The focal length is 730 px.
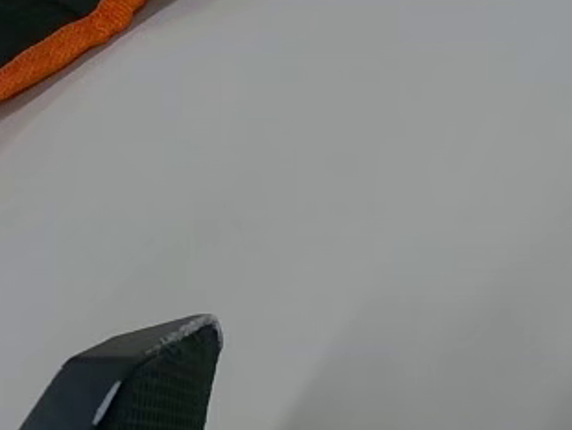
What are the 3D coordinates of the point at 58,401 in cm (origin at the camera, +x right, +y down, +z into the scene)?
(-2.1, 1.8, 7.0)

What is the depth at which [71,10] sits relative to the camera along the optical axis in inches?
8.85

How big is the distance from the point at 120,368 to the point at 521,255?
10.6 centimetres

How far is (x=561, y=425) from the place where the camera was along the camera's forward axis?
126mm

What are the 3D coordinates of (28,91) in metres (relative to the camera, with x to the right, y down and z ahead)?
(-0.069, -0.033, 0.213)

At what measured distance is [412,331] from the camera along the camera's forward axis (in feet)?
0.475

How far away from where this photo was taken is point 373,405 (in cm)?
13.5

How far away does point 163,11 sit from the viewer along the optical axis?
0.237 meters

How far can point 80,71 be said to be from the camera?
0.722 feet

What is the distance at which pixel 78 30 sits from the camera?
0.219 meters

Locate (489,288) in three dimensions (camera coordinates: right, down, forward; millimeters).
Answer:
(43, 16, 149)

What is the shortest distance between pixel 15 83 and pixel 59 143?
2.1 centimetres

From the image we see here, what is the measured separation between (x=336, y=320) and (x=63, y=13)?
0.130 m

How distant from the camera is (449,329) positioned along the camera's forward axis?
144 mm

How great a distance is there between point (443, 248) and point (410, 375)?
0.110ft

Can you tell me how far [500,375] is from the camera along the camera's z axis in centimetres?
13.5
